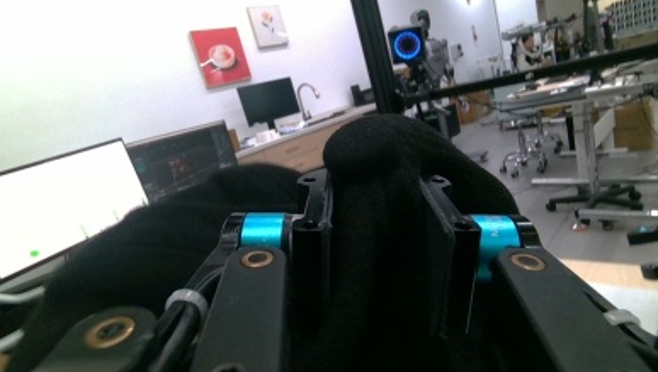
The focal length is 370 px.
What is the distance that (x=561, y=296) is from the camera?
6.0cm

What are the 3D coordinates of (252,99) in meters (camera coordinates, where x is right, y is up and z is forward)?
(-0.707, 0.804, 3.427)

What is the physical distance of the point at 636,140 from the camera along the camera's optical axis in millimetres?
2991

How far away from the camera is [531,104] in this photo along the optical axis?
2190 millimetres

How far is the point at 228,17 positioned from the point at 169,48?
2.223 feet

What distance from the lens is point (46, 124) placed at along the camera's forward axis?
2.467 meters

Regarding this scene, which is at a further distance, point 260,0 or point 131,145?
point 260,0

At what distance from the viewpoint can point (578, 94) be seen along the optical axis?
74.63 inches

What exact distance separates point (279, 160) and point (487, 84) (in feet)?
7.075

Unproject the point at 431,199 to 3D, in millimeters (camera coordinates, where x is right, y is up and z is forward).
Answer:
(26, -3, 93)

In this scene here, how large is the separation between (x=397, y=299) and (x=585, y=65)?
1310mm

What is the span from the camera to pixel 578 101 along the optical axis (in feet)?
6.195

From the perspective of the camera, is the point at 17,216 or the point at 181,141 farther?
the point at 181,141

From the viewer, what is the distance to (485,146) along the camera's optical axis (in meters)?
4.370

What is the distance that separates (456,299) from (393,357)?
26 mm

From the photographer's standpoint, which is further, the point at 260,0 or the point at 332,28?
the point at 332,28

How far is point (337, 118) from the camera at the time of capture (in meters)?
3.800

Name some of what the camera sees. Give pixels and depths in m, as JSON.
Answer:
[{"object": "black hat", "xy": [383, 145], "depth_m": 0.113}]
